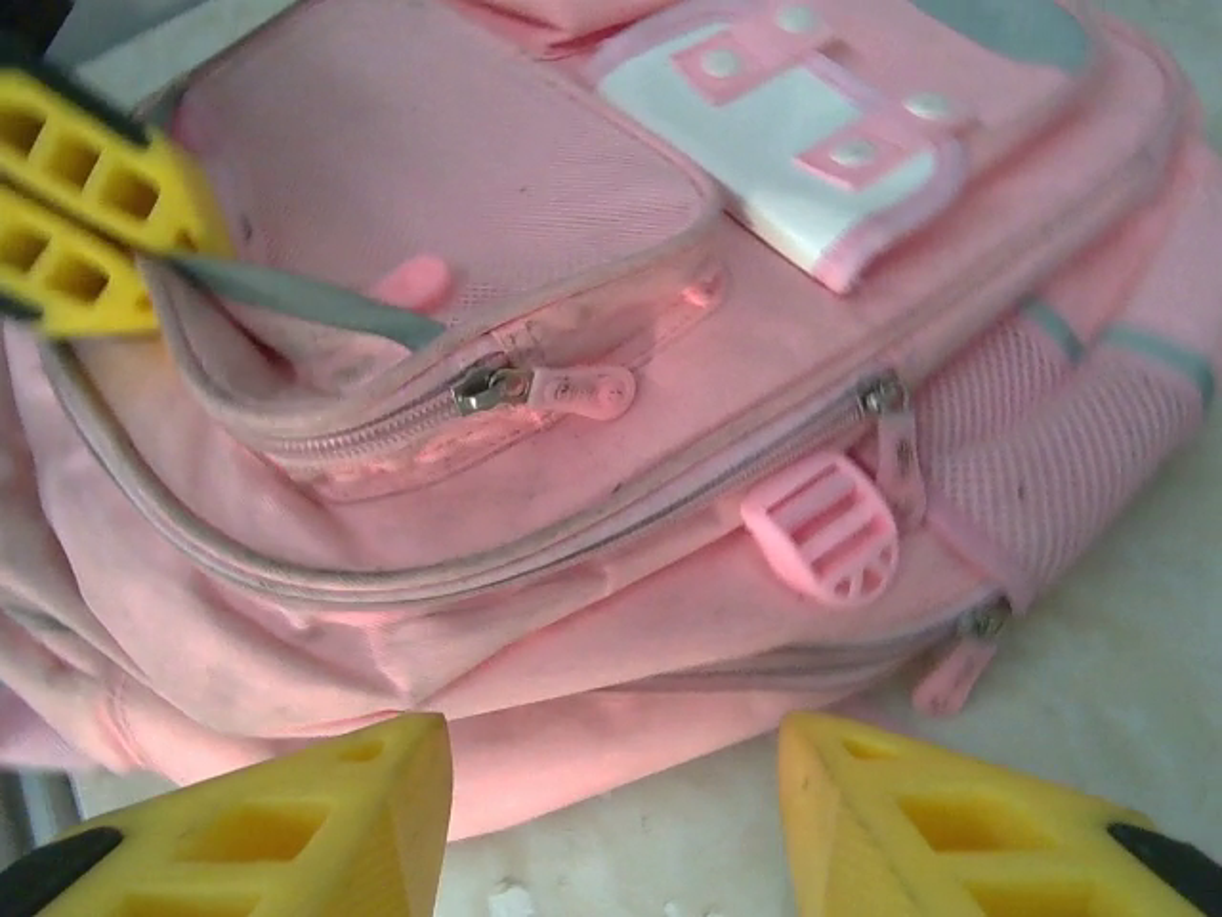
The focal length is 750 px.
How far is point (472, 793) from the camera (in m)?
0.19
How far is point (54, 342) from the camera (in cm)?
19.2
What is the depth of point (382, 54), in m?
0.26
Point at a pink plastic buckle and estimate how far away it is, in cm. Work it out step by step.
Pixel: (821, 524)
Edges: (788, 470), (869, 600)
Size in the image = sqrt((869 - 788)**2 + (600 - 470)**2) = 153 px
Actual size ~ 3.8 cm
Depth = focal length * actual size / size in the image = 750 * 3.8 / 153 = 18.6 cm
